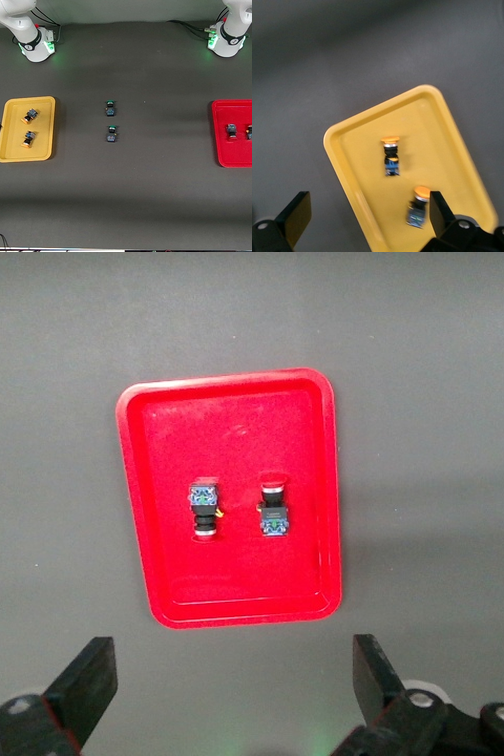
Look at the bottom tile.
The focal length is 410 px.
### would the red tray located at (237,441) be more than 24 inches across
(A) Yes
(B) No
(B)

